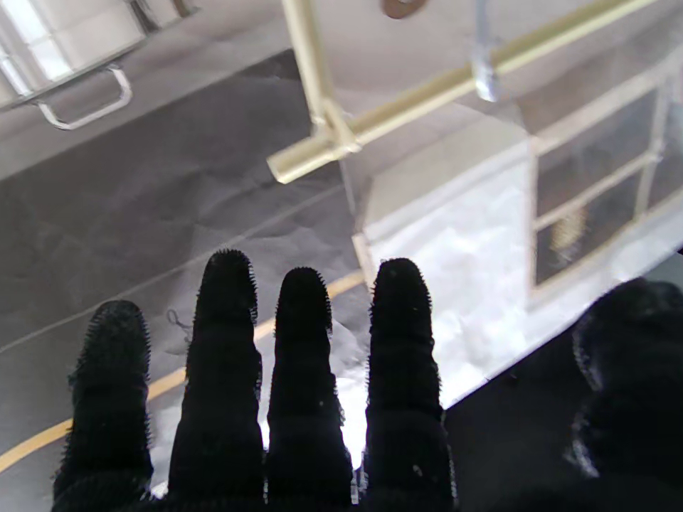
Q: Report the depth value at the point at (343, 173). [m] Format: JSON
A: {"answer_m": 0.511}
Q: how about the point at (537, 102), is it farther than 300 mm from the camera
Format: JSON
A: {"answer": true}
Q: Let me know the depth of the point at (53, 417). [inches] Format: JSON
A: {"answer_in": 18.9}
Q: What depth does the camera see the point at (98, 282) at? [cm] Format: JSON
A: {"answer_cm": 44.0}
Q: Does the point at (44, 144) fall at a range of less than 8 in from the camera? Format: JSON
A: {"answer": false}
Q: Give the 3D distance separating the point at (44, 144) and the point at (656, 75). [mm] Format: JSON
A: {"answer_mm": 928}
